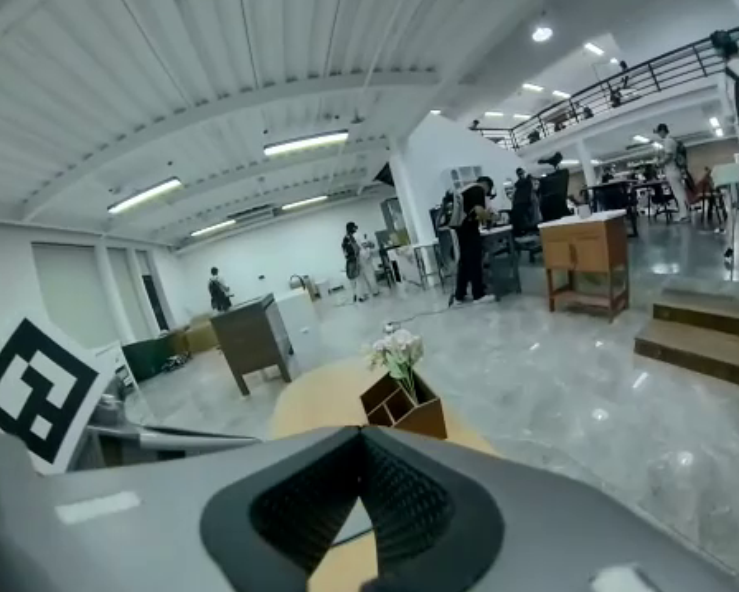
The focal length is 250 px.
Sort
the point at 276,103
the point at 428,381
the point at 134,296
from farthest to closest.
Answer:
the point at 134,296, the point at 276,103, the point at 428,381

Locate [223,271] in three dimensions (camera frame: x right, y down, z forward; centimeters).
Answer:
(-285.4, -50.3, 443.4)

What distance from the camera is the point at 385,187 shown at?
5.01m

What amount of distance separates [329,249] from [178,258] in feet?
10.11

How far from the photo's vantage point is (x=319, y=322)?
150.39 inches

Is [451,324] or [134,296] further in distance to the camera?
[134,296]

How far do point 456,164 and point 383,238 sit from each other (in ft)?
6.68

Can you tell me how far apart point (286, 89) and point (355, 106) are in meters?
1.13

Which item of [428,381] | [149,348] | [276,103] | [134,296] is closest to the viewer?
[428,381]

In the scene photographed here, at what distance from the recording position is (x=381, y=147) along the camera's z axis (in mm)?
3987

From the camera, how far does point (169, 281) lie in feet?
13.75

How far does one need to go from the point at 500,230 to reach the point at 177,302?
5617mm

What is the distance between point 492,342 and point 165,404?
10.676ft

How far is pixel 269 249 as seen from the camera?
459.5cm

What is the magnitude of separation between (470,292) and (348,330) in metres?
1.55

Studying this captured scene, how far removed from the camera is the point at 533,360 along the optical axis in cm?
134.9

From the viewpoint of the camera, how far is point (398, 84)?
88.89 inches

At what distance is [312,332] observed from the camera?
3.33 meters

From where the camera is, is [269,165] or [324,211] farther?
[324,211]

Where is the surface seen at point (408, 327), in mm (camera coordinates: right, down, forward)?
(401, 322, 2537)

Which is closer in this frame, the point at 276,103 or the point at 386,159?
the point at 276,103

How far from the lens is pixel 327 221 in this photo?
15.732 ft

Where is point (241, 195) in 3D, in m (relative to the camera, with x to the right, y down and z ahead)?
(-2.412, -1.934, 4.238)
